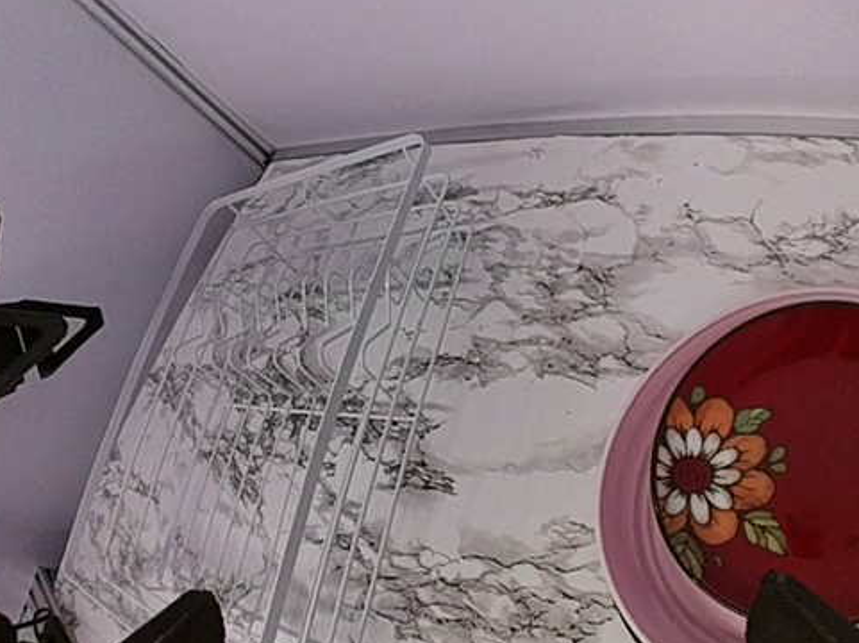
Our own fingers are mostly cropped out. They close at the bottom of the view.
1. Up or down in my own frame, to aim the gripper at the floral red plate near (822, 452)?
down
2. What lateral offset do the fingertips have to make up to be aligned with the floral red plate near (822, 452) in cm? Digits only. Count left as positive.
-16
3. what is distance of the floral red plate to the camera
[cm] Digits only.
25
